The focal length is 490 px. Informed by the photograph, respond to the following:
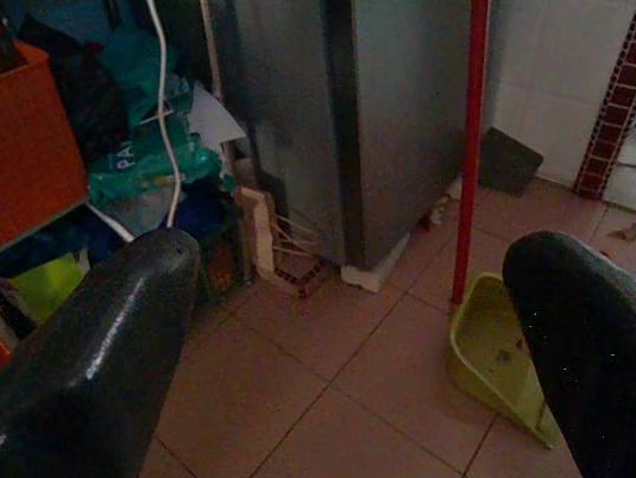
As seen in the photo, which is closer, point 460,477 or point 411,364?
point 460,477

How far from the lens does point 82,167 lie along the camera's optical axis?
711 mm

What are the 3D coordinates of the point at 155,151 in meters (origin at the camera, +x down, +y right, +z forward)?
(-0.140, -0.260, 0.768)

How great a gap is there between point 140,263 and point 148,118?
828 millimetres

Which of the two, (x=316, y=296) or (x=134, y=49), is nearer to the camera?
(x=134, y=49)

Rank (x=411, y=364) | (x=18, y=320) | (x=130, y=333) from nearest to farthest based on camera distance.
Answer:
(x=130, y=333) < (x=18, y=320) < (x=411, y=364)

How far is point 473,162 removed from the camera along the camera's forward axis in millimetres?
749

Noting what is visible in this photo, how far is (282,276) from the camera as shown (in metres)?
1.16

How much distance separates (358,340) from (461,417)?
10.11 inches

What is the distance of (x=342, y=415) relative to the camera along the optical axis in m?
0.94

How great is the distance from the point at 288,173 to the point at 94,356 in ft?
3.23

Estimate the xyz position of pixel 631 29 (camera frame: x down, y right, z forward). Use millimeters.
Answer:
(-462, 691, 1045)

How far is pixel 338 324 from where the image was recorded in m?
1.09

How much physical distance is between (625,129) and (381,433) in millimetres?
932

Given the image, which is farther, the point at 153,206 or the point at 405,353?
the point at 405,353

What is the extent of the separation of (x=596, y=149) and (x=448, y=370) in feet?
2.37

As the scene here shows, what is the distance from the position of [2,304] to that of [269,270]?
1.833 feet

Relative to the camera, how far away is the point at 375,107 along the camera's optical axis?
0.85m

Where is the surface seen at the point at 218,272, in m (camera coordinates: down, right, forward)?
(0.073, -0.216, 1.050)

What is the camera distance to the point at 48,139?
2.123ft

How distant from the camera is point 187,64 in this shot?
37.50 inches

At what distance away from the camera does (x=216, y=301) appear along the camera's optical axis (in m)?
1.10

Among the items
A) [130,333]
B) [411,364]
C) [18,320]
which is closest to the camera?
[130,333]
